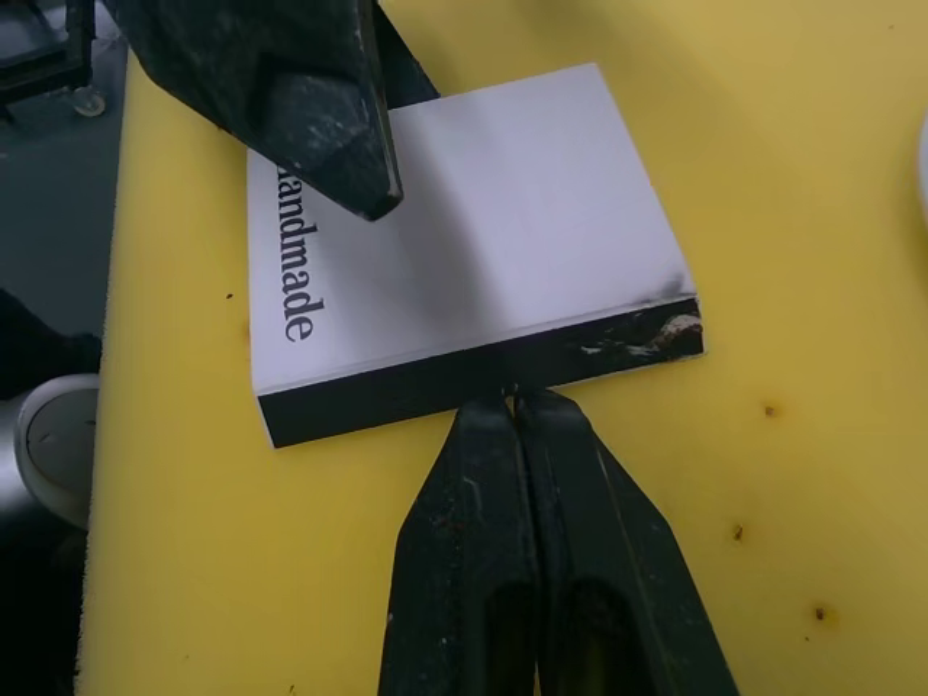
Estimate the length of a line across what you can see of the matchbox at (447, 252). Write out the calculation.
Real span ~ 8.4 cm
Opposite edges: (250, 296), (659, 205)
Span in pixels = sqrt((659 - 250)**2 + (296 - 205)**2) = 419 px
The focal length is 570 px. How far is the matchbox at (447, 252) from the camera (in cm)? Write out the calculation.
Depth = focal length * real span / span in pixels = 570 * 8.4 / 419 = 11.4 cm
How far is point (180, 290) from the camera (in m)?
0.14
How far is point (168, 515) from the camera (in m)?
0.11
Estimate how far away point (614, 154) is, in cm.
11.9
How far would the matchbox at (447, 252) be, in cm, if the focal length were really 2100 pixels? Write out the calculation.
Depth = focal length * real span / span in pixels = 2100 * 8.4 / 419 = 42.1 cm
